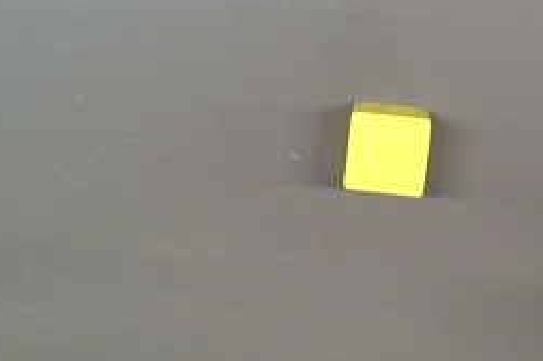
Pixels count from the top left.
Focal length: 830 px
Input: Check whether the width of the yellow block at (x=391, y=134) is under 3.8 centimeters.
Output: no
